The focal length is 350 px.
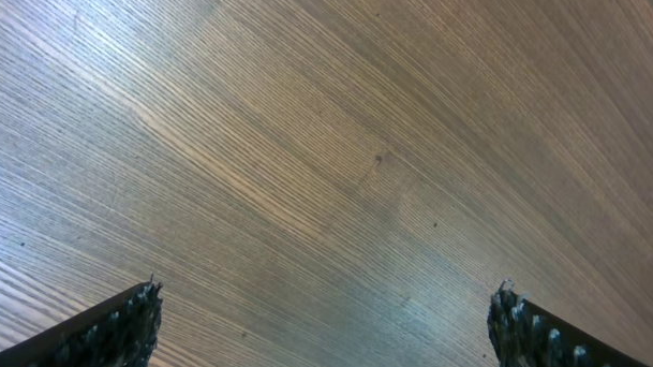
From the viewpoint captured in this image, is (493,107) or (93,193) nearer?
(93,193)

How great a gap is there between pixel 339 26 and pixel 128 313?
0.241 meters

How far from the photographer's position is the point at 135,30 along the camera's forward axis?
227mm

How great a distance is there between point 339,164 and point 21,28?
22.1 centimetres

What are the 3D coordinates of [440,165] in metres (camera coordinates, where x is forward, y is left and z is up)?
(0.302, -0.099, 0.015)

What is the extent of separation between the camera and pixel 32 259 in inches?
9.07

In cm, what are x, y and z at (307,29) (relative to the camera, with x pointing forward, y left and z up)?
(25.6, 1.4, 11.4)

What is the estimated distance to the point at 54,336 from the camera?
6.4cm

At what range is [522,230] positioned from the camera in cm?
33.8

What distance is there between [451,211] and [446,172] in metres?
0.037

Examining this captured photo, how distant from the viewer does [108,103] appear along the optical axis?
0.229 meters

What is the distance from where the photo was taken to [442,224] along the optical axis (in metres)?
0.312

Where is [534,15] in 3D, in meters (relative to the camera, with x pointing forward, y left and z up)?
(0.306, -0.186, 0.150)

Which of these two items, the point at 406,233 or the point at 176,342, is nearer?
the point at 176,342

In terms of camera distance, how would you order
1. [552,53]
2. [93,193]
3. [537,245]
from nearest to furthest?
[93,193]
[552,53]
[537,245]

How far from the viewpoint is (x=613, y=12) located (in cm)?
32.9

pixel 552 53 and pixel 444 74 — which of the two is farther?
pixel 552 53

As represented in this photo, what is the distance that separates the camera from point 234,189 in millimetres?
259

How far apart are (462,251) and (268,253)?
7.05 inches

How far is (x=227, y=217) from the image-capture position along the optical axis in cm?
26.0

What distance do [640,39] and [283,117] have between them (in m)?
0.369

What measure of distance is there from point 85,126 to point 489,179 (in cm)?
32.3

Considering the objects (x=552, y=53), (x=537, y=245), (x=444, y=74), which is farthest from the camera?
(x=537, y=245)
